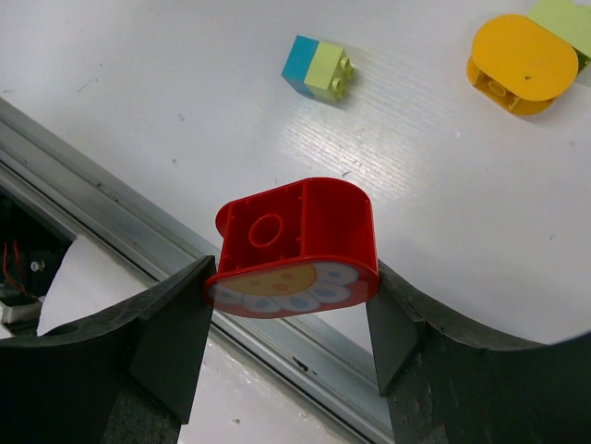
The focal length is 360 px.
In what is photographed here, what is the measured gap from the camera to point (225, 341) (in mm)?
313

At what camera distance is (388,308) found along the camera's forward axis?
0.106 m

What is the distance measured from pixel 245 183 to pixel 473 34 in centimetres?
20.5

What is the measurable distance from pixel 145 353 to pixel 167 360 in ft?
0.050

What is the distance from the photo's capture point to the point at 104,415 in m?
0.070

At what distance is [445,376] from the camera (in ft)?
0.207

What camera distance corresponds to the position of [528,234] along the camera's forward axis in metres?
0.240

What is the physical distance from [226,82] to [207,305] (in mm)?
239

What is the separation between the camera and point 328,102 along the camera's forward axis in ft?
0.943

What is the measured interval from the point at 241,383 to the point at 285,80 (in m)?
0.253

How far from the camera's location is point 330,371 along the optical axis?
0.290 m

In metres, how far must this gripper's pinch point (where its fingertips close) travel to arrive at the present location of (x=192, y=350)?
0.050

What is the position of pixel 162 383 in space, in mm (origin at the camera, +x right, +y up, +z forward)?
(-37, -43, 94)

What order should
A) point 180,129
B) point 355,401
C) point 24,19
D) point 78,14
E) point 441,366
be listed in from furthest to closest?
point 24,19 > point 78,14 > point 180,129 > point 355,401 > point 441,366

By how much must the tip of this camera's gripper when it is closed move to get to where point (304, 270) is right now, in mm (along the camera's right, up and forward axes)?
(6, 4, -39)

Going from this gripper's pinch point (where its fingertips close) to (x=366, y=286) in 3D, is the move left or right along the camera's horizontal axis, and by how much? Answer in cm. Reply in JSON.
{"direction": "right", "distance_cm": 2.7}

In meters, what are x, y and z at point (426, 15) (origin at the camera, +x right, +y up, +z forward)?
(0.091, 0.151, 0.265)

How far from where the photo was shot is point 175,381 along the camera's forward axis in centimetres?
10.3

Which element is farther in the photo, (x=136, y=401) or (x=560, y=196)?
(x=560, y=196)

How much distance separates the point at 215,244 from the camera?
31.8 cm

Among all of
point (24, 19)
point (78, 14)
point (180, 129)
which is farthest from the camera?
point (24, 19)

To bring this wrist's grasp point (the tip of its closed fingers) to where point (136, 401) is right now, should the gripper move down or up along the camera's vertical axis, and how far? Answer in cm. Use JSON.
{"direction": "down", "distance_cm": 2.2}

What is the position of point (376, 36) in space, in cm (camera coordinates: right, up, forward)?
(5.6, 14.0, 27.7)

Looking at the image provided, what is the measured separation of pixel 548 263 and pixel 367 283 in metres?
0.183

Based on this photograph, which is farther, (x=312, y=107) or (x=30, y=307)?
(x=30, y=307)

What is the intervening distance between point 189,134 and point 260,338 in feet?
0.629

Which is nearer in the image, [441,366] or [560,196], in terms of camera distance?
[441,366]
